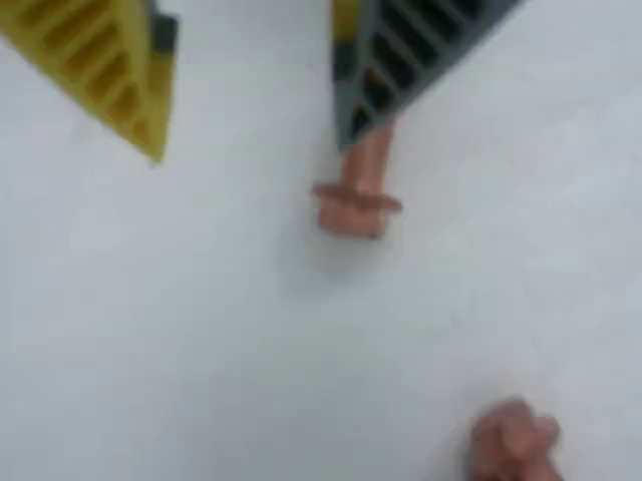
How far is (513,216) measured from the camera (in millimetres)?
214

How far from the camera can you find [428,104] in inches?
8.87

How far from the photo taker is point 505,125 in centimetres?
21.9

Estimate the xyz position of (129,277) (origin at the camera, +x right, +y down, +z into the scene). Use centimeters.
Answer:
(-10.0, 1.8, 23.8)

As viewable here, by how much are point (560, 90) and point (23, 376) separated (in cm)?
30.8

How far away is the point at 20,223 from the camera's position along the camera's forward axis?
250mm

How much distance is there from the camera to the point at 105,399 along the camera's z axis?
23.3cm

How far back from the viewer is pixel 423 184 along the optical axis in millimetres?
221

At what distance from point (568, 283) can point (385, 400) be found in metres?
0.100

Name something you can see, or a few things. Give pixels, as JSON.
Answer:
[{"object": "copper bolt", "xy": [358, 198]}]

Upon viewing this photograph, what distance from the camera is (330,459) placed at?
216 mm

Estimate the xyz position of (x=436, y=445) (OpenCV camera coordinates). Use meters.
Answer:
(0.053, 0.093, 0.209)

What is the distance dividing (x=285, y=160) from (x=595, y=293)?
0.159m

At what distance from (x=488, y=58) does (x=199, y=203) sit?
0.532 feet

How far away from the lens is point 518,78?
0.221m
